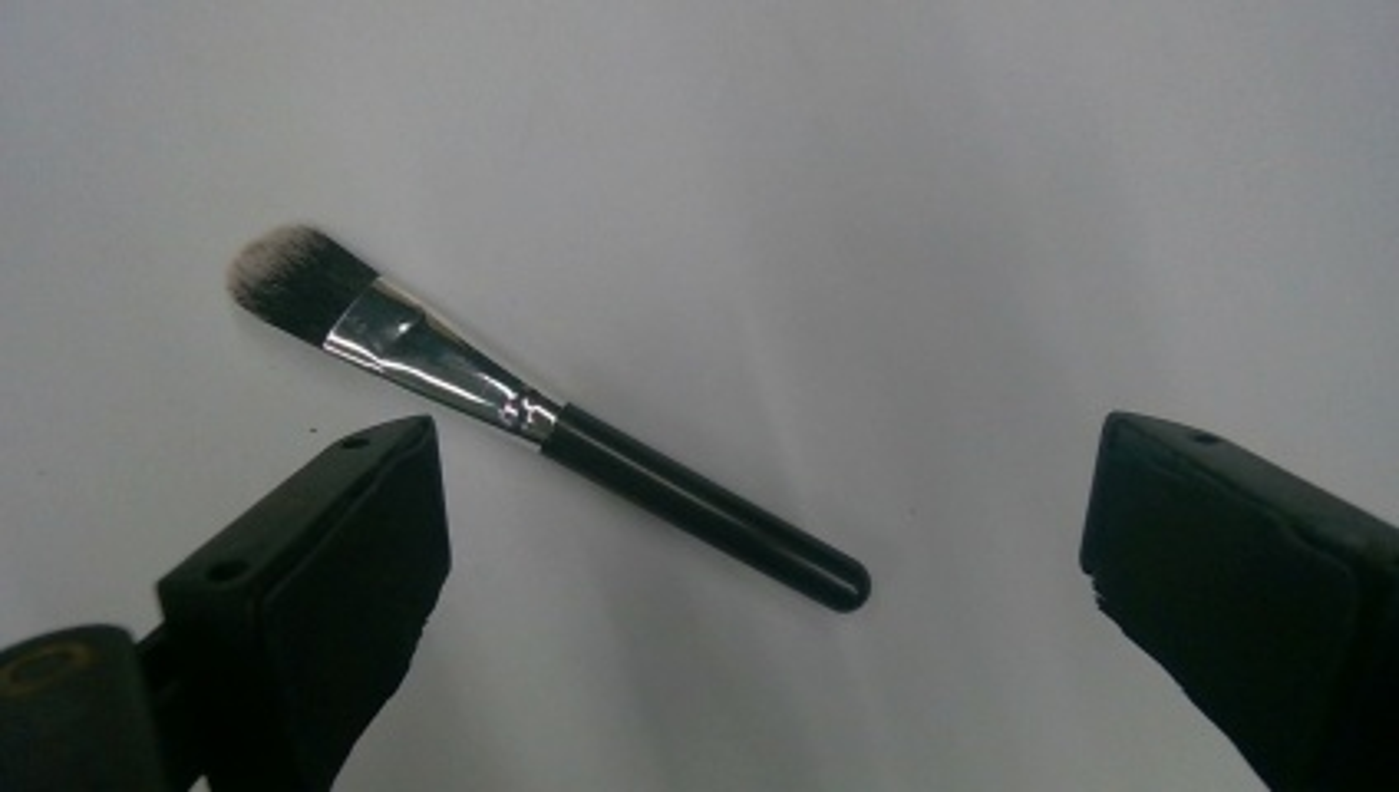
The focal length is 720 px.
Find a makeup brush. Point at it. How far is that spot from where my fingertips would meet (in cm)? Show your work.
Where the fingertips would meet: at (754, 451), depth ≈ 11.2 cm
Makeup brush: at (305, 285), depth ≈ 13.8 cm
Forward = object depth - fingertip depth = 13.8 - 11.2 = 2.6 cm
Right of the fingertips ≈ -8.5 cm
Down from the fingertips ≈ -3.0 cm
Distance = √(forward² + right² + down²) = √(2.6² + (-8.5)² + (-3.0)²) = 9.4 cm
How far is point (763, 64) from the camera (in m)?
0.15
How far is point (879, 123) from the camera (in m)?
0.16
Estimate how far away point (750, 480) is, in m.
0.15
